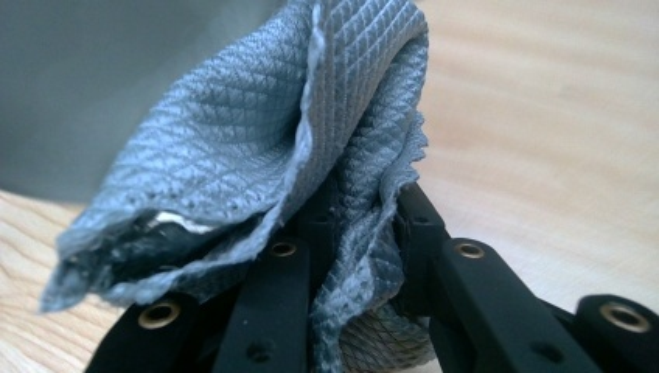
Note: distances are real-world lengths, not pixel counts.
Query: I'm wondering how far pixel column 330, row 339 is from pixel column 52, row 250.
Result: approximately 7 inches
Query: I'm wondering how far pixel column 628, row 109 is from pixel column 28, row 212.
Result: approximately 13 inches
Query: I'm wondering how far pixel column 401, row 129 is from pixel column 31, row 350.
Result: approximately 7 inches
